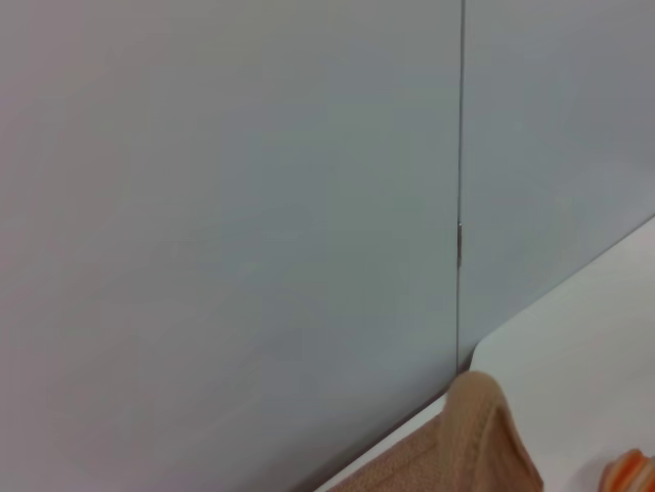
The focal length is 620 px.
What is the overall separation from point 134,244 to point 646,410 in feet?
1.429

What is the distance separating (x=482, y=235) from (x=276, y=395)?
21.9cm

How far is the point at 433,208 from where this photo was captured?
0.475 metres

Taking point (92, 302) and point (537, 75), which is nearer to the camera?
point (92, 302)

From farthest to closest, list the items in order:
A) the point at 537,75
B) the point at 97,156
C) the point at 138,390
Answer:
the point at 537,75, the point at 138,390, the point at 97,156

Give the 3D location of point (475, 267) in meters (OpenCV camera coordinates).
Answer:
(0.135, 0.016, 0.546)

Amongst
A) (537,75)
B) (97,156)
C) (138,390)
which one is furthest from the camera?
(537,75)

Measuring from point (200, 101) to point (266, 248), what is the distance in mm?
107

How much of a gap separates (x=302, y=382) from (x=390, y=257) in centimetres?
11.6

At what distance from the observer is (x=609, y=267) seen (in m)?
0.667

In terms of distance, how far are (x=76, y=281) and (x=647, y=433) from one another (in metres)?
0.448

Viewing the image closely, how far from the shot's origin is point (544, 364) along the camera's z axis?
0.576 metres

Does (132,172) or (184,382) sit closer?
(132,172)

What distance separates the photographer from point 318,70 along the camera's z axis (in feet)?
1.174

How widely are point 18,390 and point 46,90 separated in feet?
0.529

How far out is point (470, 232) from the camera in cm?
51.8

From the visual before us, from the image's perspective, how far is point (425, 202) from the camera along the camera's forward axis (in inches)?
18.35

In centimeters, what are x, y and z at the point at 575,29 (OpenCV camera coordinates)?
(19.4, -16.7, 47.9)

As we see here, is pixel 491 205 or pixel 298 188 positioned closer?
pixel 298 188

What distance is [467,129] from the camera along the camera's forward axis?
0.457 meters

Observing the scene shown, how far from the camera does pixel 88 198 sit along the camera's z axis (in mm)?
311

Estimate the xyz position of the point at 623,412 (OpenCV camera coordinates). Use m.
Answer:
(0.252, 0.136, 0.524)

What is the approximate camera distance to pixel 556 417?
530 mm
